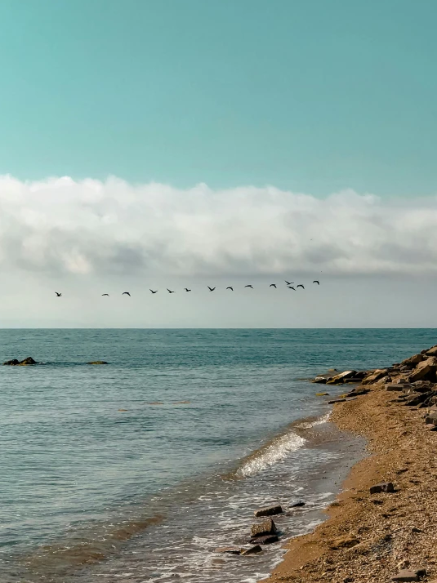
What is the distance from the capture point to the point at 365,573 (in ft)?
36.9

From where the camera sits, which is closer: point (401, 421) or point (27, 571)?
point (27, 571)

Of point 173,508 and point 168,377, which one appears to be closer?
point 173,508

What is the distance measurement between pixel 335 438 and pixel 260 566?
16.6 meters

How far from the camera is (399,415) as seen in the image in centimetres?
3188

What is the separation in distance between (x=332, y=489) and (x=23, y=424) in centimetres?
2139

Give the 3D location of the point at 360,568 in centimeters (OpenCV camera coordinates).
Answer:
(282, 550, 1158)

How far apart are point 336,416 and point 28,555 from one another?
959 inches

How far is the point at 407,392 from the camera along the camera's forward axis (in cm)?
3961

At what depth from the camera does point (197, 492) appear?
20.1 meters

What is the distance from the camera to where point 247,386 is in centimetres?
5589

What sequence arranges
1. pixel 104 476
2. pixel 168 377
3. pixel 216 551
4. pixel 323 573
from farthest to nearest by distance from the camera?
pixel 168 377 → pixel 104 476 → pixel 216 551 → pixel 323 573

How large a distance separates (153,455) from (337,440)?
8974 mm

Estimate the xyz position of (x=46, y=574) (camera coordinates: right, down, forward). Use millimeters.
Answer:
(-4010, 6592, 13596)

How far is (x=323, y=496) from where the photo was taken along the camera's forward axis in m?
18.7

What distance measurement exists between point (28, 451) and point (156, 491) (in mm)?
8947

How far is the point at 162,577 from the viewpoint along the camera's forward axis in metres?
13.1

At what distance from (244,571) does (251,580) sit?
24.5 inches

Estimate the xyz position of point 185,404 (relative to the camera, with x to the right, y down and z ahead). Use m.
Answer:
(-2.47, 8.36, 43.09)

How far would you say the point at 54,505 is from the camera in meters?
18.6

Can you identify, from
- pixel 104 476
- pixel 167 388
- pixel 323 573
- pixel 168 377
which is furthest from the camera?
pixel 168 377

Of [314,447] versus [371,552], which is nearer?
[371,552]

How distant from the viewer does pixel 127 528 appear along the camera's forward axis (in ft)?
54.6
